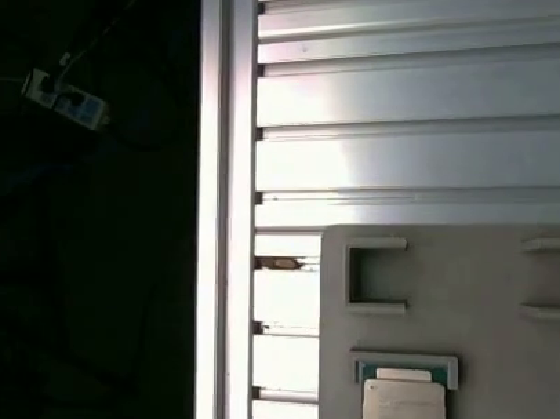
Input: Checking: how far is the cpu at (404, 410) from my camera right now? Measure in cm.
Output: About 28.9 cm from the camera.
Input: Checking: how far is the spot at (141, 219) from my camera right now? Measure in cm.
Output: Roughly 113.8 cm from the viewpoint.
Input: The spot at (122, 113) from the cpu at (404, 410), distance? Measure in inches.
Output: Straight line: 40.3 in.
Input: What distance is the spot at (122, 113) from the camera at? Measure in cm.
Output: Estimated at 117.5 cm.
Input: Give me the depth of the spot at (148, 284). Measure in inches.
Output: 44.1 in from the camera.
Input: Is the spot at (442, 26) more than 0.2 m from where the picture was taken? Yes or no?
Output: yes
